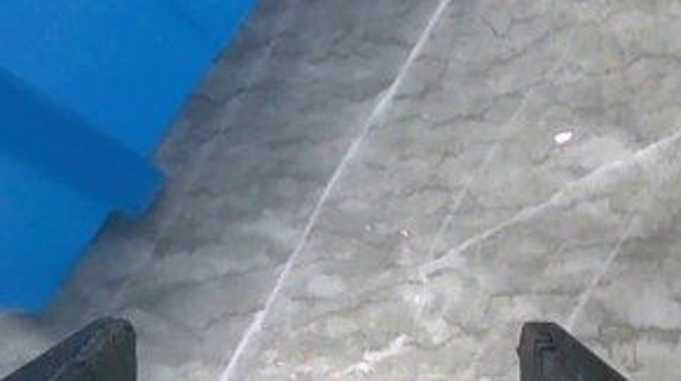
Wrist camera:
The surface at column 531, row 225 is 0.0 inches above the table.
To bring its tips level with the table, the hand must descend 4.5 inches.
